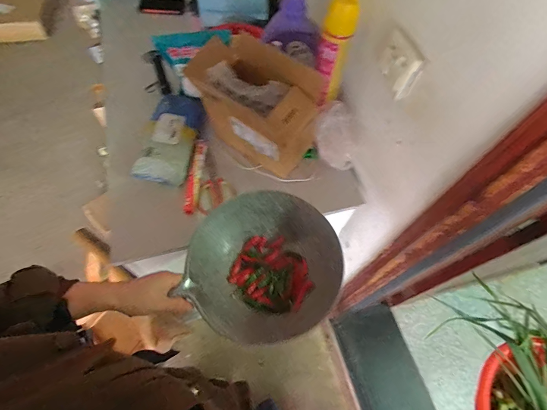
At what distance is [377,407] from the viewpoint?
121.2 centimetres

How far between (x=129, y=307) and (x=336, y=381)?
1110 millimetres

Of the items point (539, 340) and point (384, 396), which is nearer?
point (539, 340)

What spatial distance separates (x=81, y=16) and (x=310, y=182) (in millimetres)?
2256

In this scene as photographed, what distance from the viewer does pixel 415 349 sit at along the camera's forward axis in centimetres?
133.1

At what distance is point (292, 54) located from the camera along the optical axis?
76.9cm

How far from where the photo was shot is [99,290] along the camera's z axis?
0.43m

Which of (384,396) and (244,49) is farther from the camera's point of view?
(384,396)

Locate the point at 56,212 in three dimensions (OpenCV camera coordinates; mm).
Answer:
(-1058, 35, 1525)

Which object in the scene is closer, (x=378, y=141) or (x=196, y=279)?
(x=196, y=279)

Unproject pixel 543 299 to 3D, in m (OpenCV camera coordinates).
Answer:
(1.241, 0.436, 1.440)

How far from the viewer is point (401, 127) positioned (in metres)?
0.61

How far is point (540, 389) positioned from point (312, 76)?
75.2 cm

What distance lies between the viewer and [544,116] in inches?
13.59

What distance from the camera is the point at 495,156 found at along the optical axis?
1.357 feet

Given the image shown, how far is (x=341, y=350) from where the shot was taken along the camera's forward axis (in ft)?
4.32

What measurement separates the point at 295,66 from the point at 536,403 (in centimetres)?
79.9

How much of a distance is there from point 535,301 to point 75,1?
322.4 centimetres

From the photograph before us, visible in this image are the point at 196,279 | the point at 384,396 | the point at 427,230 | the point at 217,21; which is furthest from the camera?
the point at 384,396

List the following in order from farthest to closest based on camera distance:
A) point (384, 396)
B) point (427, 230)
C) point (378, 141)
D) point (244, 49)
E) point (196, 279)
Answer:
point (384, 396) → point (244, 49) → point (378, 141) → point (427, 230) → point (196, 279)

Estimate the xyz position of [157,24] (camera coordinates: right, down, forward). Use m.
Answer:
(-0.427, -0.667, 1.154)

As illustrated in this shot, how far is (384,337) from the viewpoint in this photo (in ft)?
4.30

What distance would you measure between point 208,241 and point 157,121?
0.42 m
